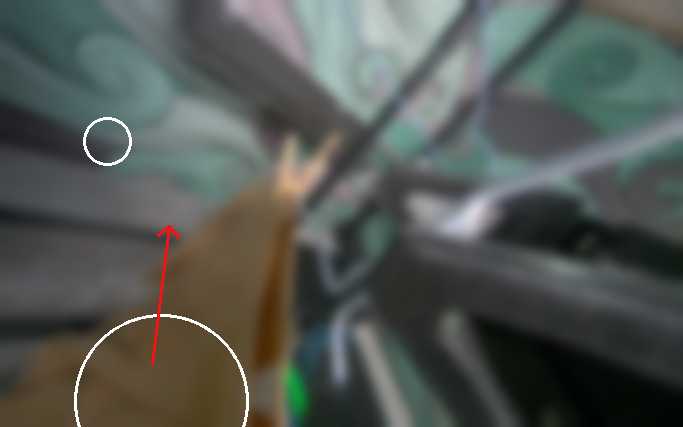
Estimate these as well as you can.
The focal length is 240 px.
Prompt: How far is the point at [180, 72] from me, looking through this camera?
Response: 45.5 cm

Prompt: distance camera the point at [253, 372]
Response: 13.9 cm

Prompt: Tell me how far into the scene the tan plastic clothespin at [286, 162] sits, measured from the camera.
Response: 19.1 cm

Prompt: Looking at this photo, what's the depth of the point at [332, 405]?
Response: 6.5 cm

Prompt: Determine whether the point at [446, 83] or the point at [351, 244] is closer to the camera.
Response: the point at [446, 83]

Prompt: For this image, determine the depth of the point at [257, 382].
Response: 13.5 cm

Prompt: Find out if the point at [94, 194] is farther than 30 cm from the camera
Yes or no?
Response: yes

